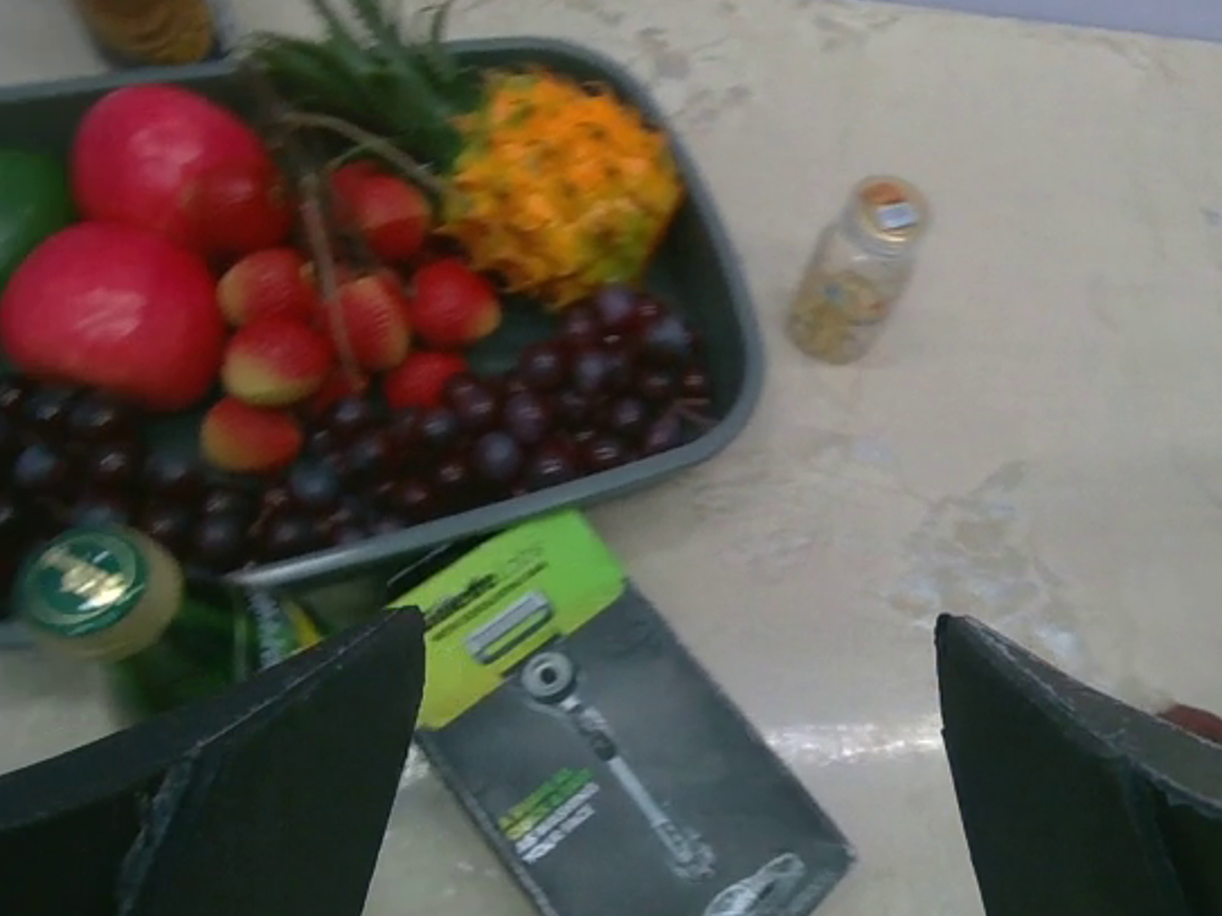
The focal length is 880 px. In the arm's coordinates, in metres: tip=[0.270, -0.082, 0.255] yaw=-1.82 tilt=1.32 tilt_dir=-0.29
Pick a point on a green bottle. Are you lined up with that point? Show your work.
Green bottle: pixel (104, 593)
Where the gripper would land if it went straight down: (607, 793)
Offset right in the picture ≈ -0.115 m
Offset up in the picture ≈ 0.018 m
Picture right, in the arm's axes = (cos(yaw), sin(yaw)) = (cos(-1.82), sin(-1.82)) = (-0.247, -0.969)
Picture up, in the arm's axes = (-sin(yaw), cos(yaw)) = (0.969, -0.247)
Move = offset right × picture right + offset up × picture up = -0.115 × (-0.247, -0.969) + 0.018 × (0.969, -0.247) = (0.046, 0.107) m
Target = tip + move = (0.270, -0.082) + (0.046, 0.107) = (0.316, 0.025) m
Distance to move = √(0.046² + 0.107²) = 0.116 m
Lined up (within 0.02 m)? 0.116 ≥ 0.02, so no
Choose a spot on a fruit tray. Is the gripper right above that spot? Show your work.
Fruit tray: pixel (694, 275)
Where the gripper would land if it went straight down: (607, 793)
Offset right in the picture ≈ 0.028 m
Offset up in the picture ≈ 0.247 m
Picture right, in the arm's axes = (cos(yaw), sin(yaw)) = (cos(-1.82), sin(-1.82)) = (-0.247, -0.969)
Picture up, in the arm's axes = (-sin(yaw), cos(yaw)) = (0.969, -0.247)
Move = offset right × picture right + offset up × picture up = 0.028 × (-0.247, -0.969) + 0.247 × (0.969, -0.247) = (0.232, -0.088) m
Target = tip + move = (0.270, -0.082) + (0.232, -0.088) = (0.502, -0.170) m
Distance to move = √(0.232² + (-0.088)²) = 0.248 m
Lined up (within 0.02 m)? 0.248 ≥ 0.02, so no
